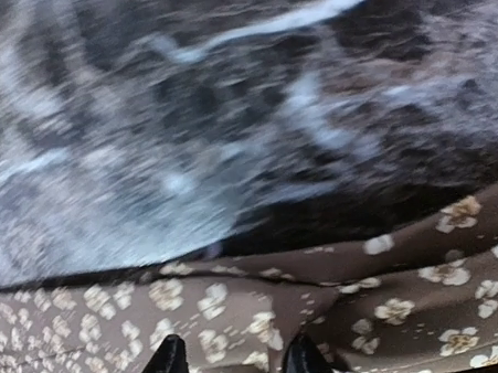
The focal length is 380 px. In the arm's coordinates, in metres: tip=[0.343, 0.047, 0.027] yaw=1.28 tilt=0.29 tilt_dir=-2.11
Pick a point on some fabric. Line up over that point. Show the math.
Fabric: at (486, 283)
Where the gripper would land: (248, 318)
Gap right in the picture ~ 0.063 m
Gap up in the picture ~ 0.025 m
Picture right, in the arm's axes = (cos(yaw), sin(yaw)) = (cos(1.28), sin(1.28)) = (0.287, 0.958)
Picture up, in the arm's axes = (-sin(yaw), cos(yaw)) = (-0.958, 0.287)
Move = gap right * picture right + gap up * picture up = 0.063 * (0.287, 0.958) + 0.025 * (-0.958, 0.287) = (-0.006, 0.068) m
Target = tip + move = (0.343, 0.047) + (-0.006, 0.068) = (0.337, 0.115) m
Distance to move = sqrt((-0.006)**2 + 0.068**2) = 0.068 m
Lined up already (within 0.02 m)? 0.068 >= 0.02, so no
